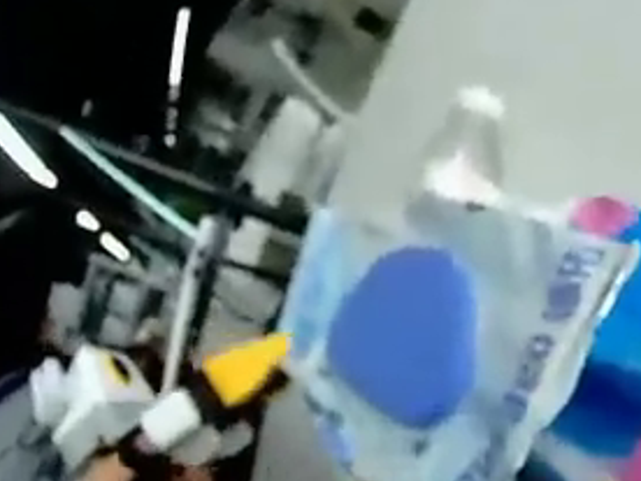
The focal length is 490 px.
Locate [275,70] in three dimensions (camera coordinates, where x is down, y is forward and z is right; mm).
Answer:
(-1727, 4911, -546)

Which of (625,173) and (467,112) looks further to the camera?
(467,112)

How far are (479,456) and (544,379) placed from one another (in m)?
0.03

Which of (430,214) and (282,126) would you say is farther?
(282,126)

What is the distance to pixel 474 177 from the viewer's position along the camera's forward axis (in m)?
0.27

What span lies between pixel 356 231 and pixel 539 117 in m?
0.13

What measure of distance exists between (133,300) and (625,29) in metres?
4.25

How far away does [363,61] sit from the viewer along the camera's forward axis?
172.62 inches

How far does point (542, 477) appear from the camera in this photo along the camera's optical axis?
0.15 meters

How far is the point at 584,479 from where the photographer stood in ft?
0.43

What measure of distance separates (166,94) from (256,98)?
0.97 meters

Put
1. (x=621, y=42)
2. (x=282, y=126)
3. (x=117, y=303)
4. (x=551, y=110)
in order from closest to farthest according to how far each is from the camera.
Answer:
(x=621, y=42)
(x=551, y=110)
(x=282, y=126)
(x=117, y=303)

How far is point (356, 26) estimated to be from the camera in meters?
4.34

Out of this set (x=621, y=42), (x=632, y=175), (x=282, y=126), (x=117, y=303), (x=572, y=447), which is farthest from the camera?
(x=117, y=303)

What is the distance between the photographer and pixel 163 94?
15.718 feet

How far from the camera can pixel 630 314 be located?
0.508 feet

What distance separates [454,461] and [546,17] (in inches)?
12.61

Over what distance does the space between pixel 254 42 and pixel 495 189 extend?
4980 mm

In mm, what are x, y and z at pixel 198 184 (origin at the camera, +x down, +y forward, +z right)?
(-86, 753, -194)

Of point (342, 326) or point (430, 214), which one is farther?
point (342, 326)

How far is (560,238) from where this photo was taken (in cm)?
14.2

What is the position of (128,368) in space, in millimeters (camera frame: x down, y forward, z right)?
(85, 328, -143)

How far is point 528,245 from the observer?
0.15 m
